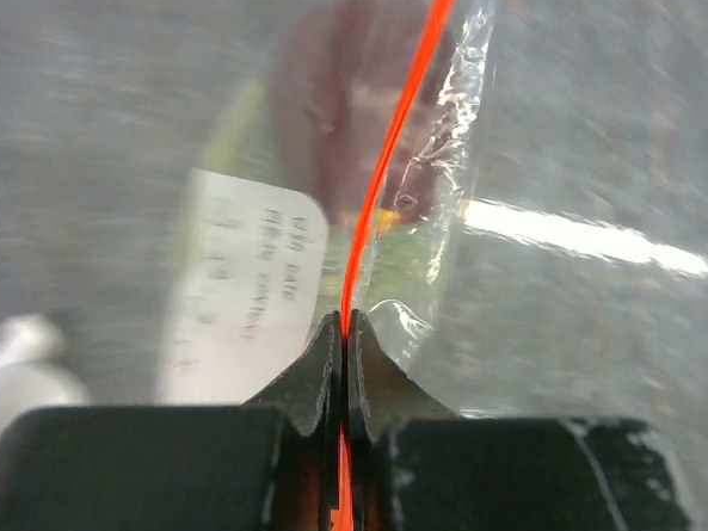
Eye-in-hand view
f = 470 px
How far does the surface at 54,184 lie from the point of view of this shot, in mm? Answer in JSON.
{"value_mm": 334}
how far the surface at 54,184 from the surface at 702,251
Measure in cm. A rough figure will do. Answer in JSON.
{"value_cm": 45}
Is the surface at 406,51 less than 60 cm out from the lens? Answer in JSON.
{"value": true}
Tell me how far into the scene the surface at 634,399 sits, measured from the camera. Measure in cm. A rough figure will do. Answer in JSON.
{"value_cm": 31}
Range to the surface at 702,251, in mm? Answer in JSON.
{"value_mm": 303}
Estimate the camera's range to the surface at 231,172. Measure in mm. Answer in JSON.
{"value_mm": 324}
